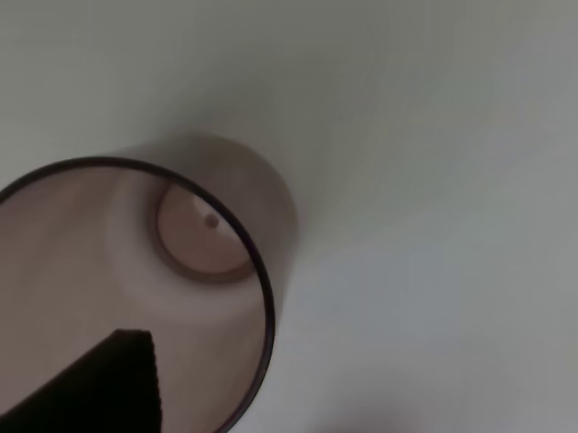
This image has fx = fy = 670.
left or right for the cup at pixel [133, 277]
Left
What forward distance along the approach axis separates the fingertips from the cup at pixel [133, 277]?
~8.9 cm
